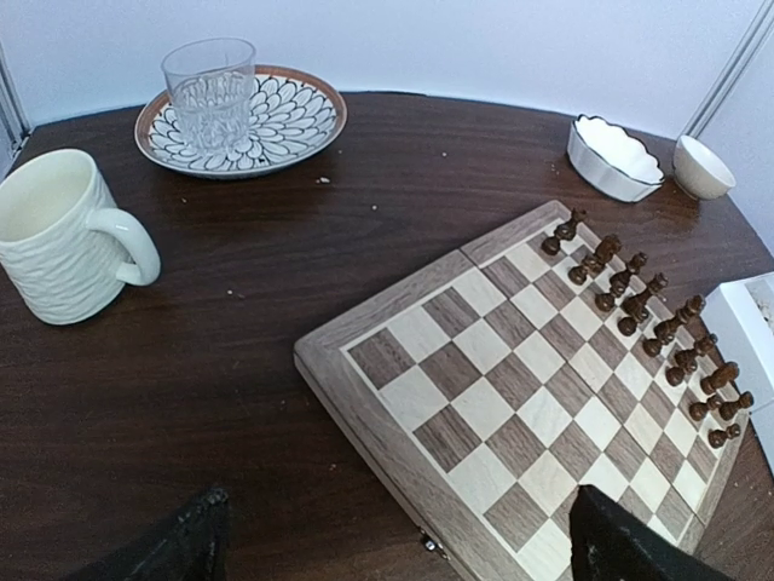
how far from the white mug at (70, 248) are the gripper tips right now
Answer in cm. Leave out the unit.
24.0

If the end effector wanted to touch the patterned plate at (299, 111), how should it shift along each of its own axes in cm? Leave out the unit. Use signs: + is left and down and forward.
(+11.0, -10.9, +37.5)

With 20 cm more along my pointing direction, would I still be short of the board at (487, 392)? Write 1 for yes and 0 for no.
0

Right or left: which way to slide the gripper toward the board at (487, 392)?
right

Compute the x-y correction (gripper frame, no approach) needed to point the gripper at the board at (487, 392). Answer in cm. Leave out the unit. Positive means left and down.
(-5.2, +6.3)

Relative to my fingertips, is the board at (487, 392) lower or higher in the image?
higher

